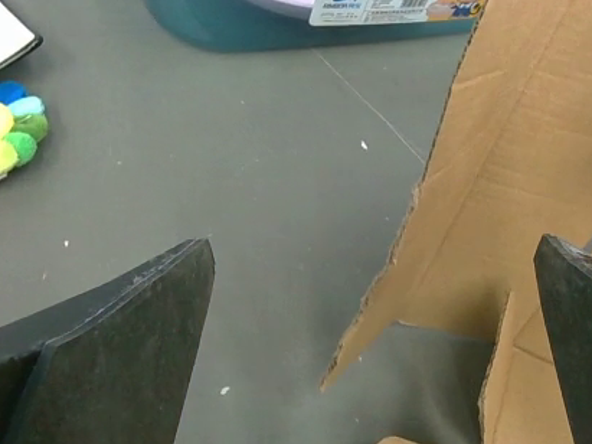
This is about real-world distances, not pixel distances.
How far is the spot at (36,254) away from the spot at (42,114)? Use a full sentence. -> Between the spot at (36,254) and the spot at (42,114), the distance is 7.9 cm.
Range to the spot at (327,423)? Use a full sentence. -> Looking through the camera, the spot at (327,423) is about 25.5 cm away.
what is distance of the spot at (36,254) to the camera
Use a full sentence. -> The spot at (36,254) sits 28.5 cm from the camera.
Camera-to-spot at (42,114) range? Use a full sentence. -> The image puts the spot at (42,114) at a depth of 31.3 cm.
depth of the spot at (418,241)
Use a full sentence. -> The estimated depth of the spot at (418,241) from the camera is 21.3 cm.
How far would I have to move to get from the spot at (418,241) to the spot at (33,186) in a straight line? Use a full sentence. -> Taking depth into account, the spot at (418,241) and the spot at (33,186) are 20.2 cm apart.
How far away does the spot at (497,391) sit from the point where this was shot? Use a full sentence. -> The spot at (497,391) is at a depth of 25.8 cm.
